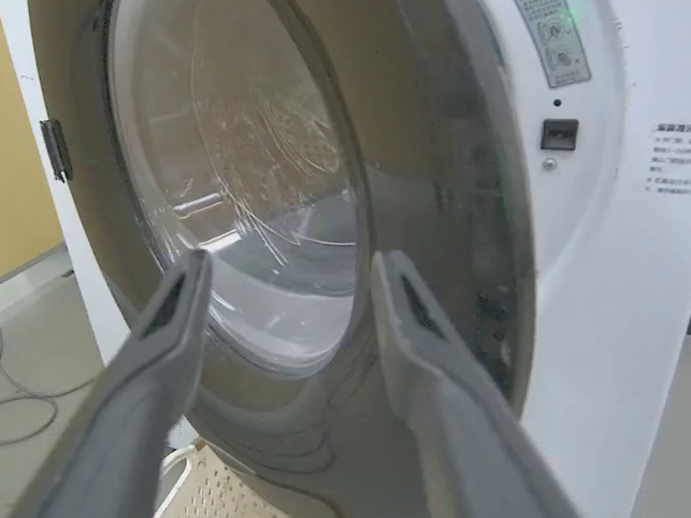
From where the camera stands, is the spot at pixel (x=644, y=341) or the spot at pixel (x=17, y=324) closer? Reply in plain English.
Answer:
Between the spot at pixel (x=644, y=341) and the spot at pixel (x=17, y=324), the lens is nearest to the spot at pixel (x=644, y=341).
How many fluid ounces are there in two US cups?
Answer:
16 fluid ounces
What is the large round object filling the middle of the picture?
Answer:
It is the round, see-through door of a front-loading washing machine or dryer.
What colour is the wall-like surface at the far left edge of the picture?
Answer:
It is yellow.
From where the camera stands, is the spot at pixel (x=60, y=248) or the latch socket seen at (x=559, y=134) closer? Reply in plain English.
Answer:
Comparing the spot at pixel (x=60, y=248) and the latch socket seen at (x=559, y=134), the smaller distance from the camera belongs to the latch socket seen at (x=559, y=134).
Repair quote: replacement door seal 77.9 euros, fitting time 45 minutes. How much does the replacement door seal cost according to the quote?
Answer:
The replacement door seal costs 77.9 euros.
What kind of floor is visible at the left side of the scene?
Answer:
It is a plain, smooth grey floor with a cable lying on it.
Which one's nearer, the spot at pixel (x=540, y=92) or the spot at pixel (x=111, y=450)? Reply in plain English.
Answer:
Of the spot at pixel (x=540, y=92) and the spot at pixel (x=111, y=450), the one in front from the camera's view is the spot at pixel (x=111, y=450).
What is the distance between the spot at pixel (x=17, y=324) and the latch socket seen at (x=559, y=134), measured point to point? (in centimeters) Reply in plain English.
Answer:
In the real scene, the spot at pixel (x=17, y=324) and the latch socket seen at (x=559, y=134) are separated by 112.7 centimetres, point to point.
